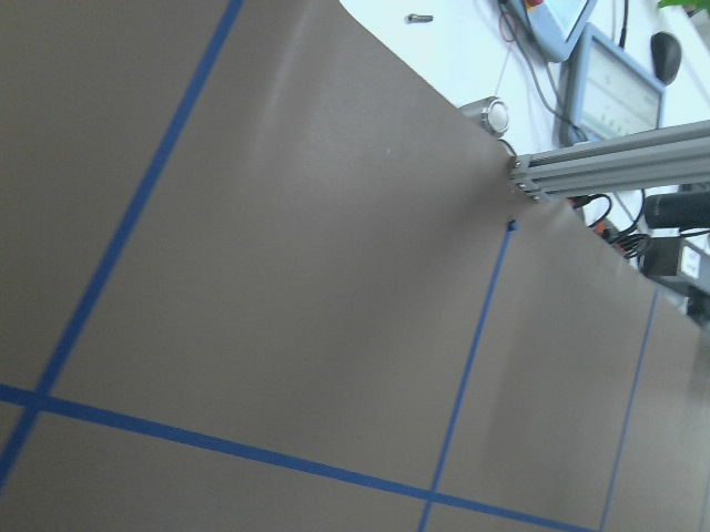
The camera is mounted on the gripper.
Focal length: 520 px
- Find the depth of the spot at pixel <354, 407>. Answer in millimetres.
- I'd estimate 522 millimetres.
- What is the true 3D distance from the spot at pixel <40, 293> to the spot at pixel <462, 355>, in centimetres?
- Close to 46.6 centimetres.
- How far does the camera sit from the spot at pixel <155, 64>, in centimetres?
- Close to 37.7 centimetres.
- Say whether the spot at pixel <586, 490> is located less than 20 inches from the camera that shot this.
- nope
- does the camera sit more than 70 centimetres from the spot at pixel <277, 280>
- nope
